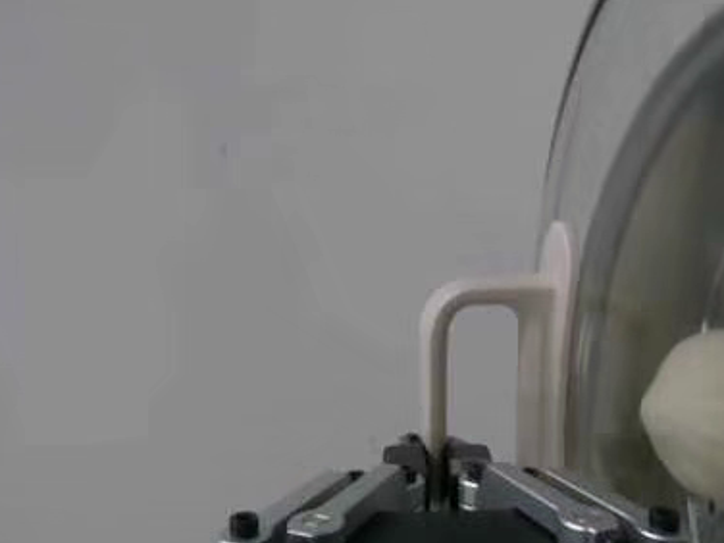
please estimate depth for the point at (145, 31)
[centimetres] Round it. 50
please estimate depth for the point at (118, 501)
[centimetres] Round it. 52
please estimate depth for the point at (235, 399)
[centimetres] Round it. 51
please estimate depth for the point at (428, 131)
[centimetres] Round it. 50
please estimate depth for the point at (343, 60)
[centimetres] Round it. 50
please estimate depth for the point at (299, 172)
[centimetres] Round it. 50
